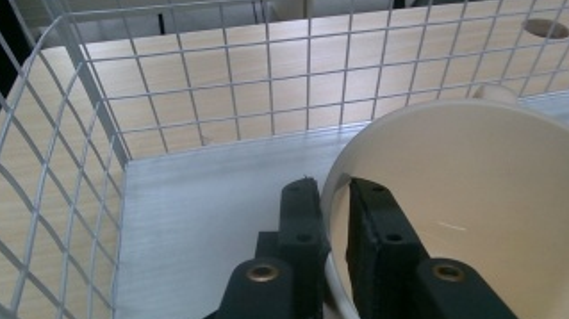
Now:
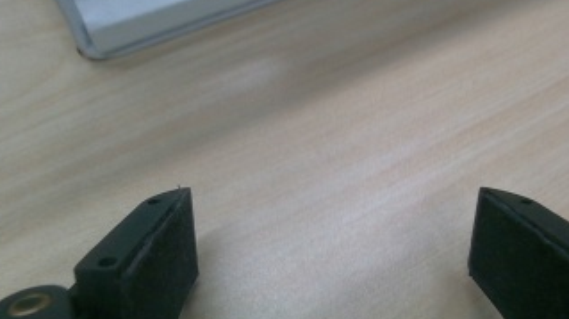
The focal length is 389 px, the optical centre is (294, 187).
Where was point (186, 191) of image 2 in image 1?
on the gripper
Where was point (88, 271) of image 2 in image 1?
on the gripper
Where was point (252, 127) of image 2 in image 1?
out of view
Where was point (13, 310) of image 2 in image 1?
on the gripper
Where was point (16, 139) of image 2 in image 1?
out of view
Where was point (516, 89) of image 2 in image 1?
out of view
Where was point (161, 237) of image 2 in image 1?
on the gripper
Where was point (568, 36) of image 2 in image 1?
out of view
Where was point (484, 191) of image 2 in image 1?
on the gripper
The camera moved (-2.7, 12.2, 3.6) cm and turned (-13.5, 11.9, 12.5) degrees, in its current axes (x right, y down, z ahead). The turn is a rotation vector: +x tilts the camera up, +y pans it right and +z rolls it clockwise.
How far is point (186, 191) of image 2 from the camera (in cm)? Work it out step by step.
Match in image 1: it moves with the camera, so can't triangulate
Depth: about 8.8 cm
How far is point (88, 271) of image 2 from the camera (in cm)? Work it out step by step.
Match in image 1: it moves with the camera, so can't triangulate
Depth: about 6.0 cm
